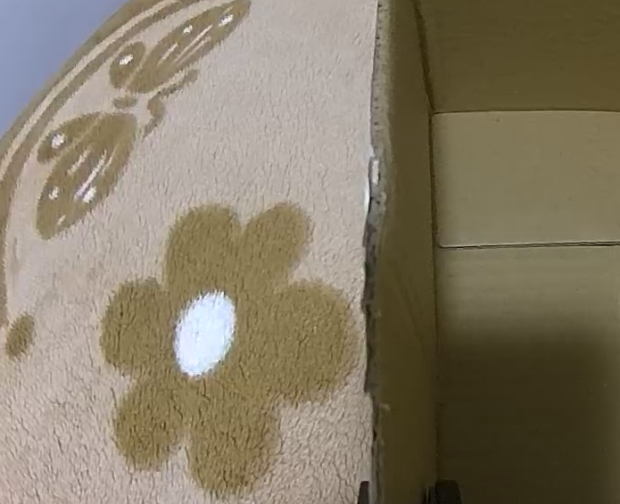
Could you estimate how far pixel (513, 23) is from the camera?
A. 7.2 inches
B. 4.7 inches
A.
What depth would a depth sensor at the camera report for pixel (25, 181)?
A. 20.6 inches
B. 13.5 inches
B.
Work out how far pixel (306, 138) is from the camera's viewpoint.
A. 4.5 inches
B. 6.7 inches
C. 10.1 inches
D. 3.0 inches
C.
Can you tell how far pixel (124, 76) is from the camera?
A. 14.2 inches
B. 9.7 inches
A.
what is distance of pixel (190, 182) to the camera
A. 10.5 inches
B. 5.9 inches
A.
